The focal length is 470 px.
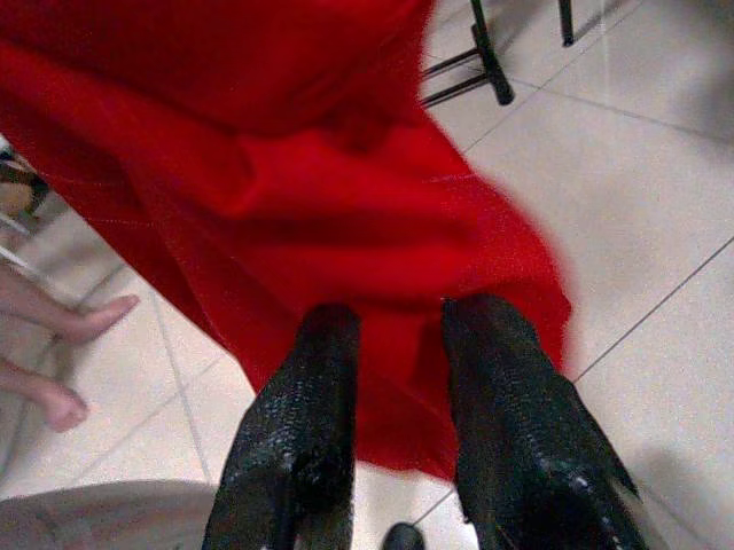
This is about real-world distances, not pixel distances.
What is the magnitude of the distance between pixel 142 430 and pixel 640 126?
119.6 cm

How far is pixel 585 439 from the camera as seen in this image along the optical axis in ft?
0.191

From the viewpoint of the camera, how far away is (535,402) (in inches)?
2.44

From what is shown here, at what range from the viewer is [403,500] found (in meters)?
0.695

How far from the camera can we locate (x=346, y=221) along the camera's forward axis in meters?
0.094

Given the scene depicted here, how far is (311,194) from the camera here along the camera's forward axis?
89mm

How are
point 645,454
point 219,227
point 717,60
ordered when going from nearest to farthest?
point 219,227
point 645,454
point 717,60

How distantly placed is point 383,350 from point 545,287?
4.1 cm

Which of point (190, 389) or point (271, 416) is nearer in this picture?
point (271, 416)

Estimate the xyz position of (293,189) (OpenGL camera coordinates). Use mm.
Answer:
(-13, 15, -88)

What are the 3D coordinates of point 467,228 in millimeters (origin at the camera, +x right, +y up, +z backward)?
(23, 9, -100)

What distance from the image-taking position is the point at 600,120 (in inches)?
34.55

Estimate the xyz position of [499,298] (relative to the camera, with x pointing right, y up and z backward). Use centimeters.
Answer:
(2.6, -0.5, -8.7)

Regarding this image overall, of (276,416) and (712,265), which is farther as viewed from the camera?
(712,265)

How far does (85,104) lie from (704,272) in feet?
2.672

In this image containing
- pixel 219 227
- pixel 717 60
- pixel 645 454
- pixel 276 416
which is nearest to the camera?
pixel 276 416

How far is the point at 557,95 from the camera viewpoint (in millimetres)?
952

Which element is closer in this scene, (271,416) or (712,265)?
(271,416)

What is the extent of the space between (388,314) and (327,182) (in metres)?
0.032

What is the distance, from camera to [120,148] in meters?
0.080

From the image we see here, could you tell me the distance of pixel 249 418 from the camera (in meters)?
0.067

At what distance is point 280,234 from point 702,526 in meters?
0.667

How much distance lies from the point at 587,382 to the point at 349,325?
0.680m
